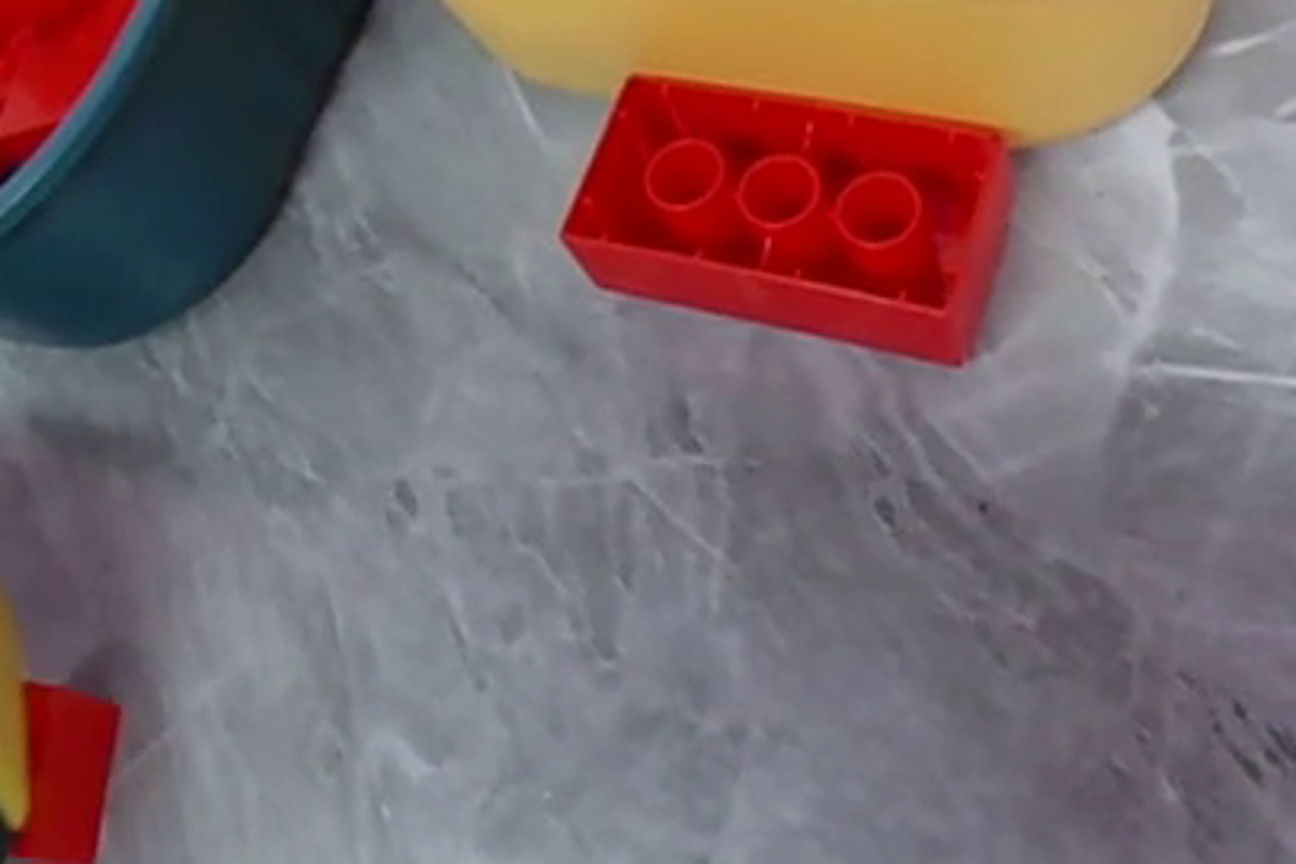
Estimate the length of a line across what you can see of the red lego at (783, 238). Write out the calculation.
True size ~ 3.6 cm
Opposite edges: (765, 321), (813, 102)
Apparent size = sqrt((813 - 765)**2 + (321 - 102)**2) = 224 px
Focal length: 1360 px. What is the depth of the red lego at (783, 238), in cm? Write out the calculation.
Depth = focal length * true size / apparent size = 1360 * 3.6 / 224 = 21.9 cm
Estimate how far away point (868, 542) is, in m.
0.204
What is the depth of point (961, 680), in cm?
19.5
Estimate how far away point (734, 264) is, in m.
0.210
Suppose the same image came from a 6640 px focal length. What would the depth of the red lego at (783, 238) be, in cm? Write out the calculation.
Depth = focal length * true size / apparent size = 6640 * 3.6 / 224 = 106.7 cm
